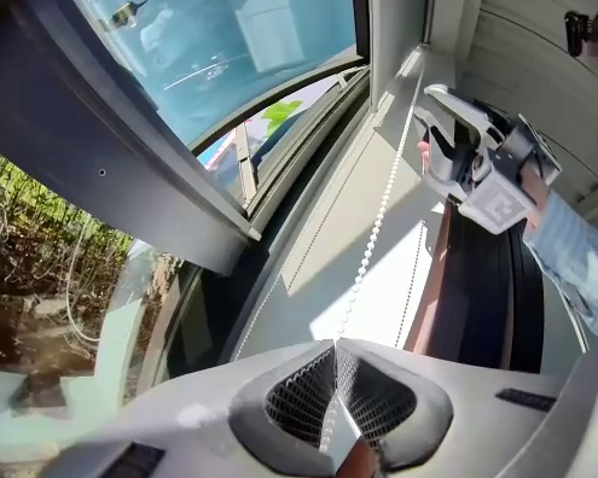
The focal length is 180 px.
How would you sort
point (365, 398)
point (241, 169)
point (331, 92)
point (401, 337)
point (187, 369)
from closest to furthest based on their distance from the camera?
point (365, 398), point (401, 337), point (187, 369), point (241, 169), point (331, 92)

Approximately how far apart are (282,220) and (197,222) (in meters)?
0.144

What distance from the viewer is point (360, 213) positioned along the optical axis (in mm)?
320

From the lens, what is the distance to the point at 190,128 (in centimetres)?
44.9

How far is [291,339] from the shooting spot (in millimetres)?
265

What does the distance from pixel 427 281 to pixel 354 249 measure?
13.1cm

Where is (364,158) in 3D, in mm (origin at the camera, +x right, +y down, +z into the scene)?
(140, -182, 373)

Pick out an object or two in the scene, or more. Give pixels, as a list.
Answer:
- white bead chain (382, 209)

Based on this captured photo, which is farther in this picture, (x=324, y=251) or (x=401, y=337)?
(x=324, y=251)

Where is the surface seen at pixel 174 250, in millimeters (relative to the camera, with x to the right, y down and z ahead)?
(-148, 12, 202)

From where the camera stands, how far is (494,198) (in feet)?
0.392

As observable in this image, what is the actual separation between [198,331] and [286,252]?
212 mm

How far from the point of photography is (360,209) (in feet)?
1.060

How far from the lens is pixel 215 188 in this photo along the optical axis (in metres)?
0.211

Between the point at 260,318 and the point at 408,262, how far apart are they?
0.265 meters

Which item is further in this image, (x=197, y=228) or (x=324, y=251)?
(x=324, y=251)

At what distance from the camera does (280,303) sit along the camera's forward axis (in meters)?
0.295

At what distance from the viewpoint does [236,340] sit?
0.284 m
